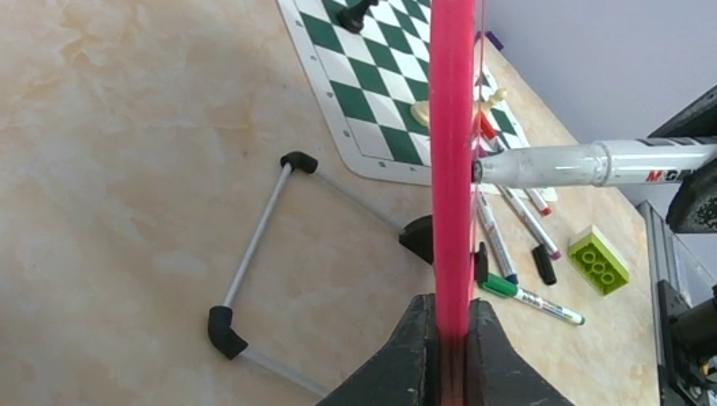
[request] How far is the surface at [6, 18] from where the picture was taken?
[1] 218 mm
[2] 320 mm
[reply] 2
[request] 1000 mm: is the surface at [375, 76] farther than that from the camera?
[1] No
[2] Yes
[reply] 1
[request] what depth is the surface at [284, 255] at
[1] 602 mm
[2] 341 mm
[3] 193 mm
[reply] 2
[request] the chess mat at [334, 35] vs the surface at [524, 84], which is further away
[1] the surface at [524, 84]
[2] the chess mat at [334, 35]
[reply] 1
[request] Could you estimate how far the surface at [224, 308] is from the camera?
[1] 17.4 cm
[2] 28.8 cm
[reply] 2
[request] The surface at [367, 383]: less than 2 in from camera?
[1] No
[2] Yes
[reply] 1
